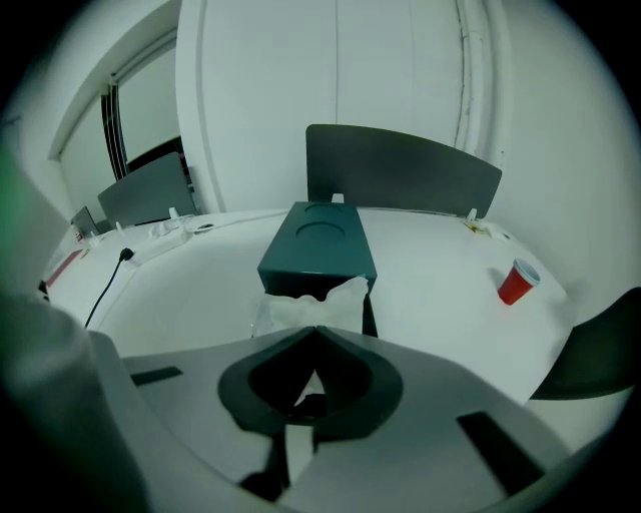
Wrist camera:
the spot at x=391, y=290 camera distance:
9.7in.
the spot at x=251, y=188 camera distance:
21.1in.
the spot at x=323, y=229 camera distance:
10.5in.
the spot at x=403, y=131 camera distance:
16.3in.
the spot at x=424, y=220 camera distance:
18.1in.
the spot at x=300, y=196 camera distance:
22.4in.
